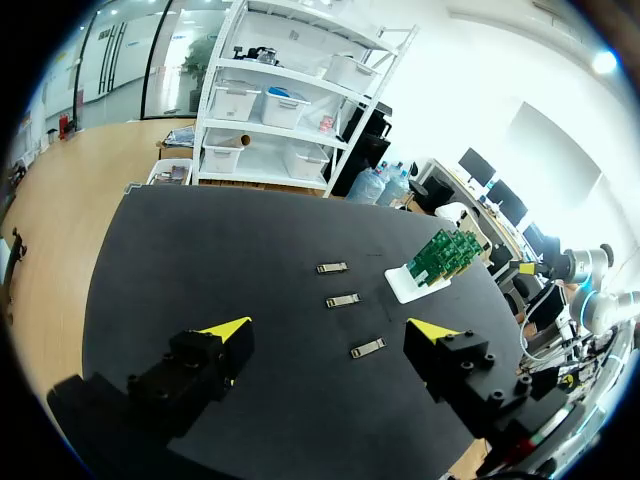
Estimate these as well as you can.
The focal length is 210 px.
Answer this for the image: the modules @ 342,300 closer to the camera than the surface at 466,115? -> yes
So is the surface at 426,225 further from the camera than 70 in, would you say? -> no
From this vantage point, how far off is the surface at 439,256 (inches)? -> Somewhere near 13.7 in.
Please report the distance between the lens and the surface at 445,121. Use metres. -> About 2.078 m.
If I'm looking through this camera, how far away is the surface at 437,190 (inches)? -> It's 102.6 in away.
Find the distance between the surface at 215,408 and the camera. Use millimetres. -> 153 mm, roughly.
